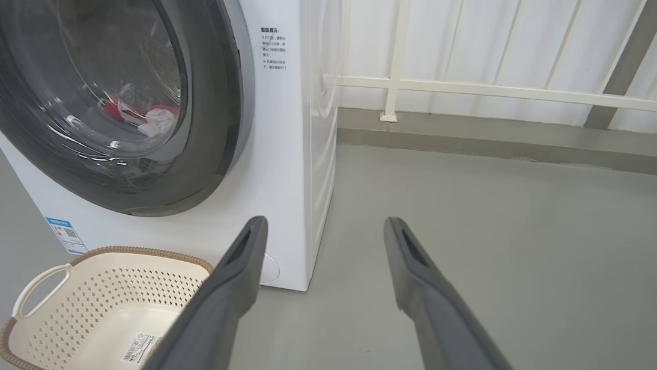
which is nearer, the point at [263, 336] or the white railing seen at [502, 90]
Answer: the point at [263, 336]
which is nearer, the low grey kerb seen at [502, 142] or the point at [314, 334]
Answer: the point at [314, 334]
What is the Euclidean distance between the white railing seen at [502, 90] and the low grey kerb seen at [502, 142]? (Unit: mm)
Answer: roughly 193mm
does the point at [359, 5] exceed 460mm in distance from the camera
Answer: yes
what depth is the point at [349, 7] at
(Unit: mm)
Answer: roughly 1033mm
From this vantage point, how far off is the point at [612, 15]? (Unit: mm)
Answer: roughly 955mm
